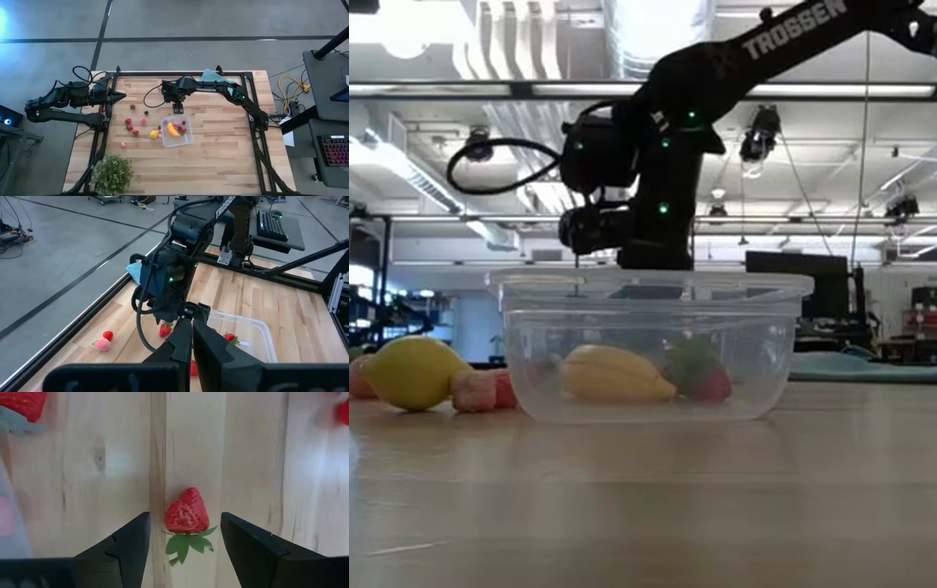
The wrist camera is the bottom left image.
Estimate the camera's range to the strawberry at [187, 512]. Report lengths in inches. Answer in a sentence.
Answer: The depth is 4.7 in.
